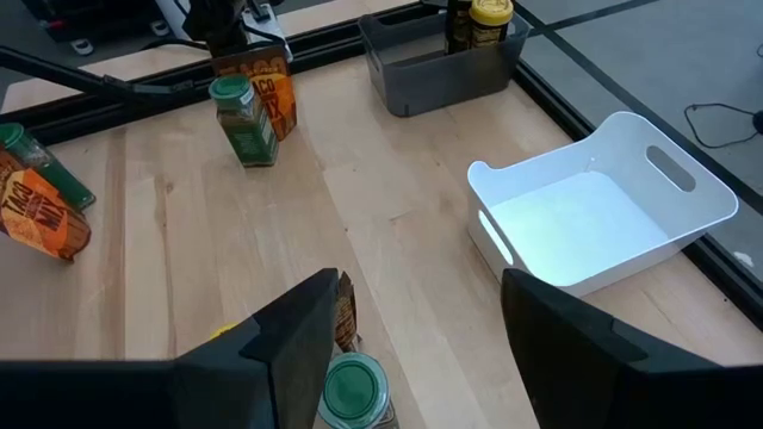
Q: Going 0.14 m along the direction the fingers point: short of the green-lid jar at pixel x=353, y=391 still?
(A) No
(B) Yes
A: A
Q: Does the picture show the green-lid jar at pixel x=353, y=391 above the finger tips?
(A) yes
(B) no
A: B
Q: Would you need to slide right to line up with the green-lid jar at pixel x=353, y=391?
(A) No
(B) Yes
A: A
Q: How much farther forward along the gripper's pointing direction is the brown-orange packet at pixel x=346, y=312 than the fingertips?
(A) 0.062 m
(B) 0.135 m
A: B
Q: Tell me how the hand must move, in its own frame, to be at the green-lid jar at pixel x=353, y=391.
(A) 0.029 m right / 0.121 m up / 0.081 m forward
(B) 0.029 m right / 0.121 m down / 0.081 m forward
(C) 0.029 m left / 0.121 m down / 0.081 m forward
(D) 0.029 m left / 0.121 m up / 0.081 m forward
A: C
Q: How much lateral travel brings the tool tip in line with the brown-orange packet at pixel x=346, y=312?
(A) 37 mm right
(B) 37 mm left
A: B
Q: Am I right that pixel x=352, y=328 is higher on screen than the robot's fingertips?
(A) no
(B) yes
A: A
